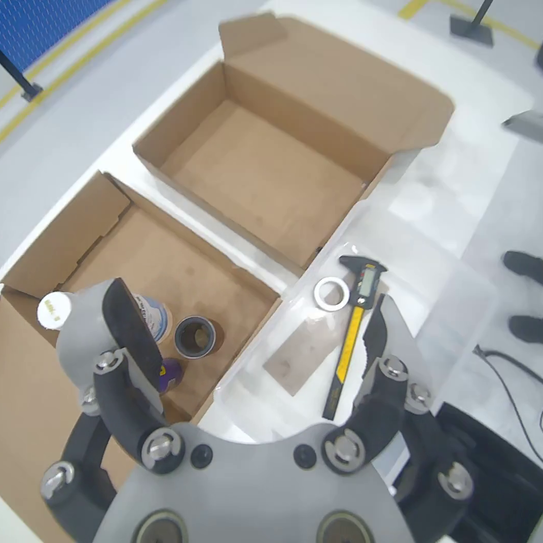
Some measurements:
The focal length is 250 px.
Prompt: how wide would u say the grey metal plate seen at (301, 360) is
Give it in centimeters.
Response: I'd put it at 5.8 cm.

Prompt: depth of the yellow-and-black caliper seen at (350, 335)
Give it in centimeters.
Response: That's 34.4 cm.

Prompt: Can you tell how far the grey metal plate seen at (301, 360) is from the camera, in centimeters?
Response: 34.8 cm or so.

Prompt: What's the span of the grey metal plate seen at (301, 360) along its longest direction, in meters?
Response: Around 0.131 m long.

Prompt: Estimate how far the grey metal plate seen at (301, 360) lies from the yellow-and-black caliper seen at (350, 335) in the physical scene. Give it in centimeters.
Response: ~7.7 cm

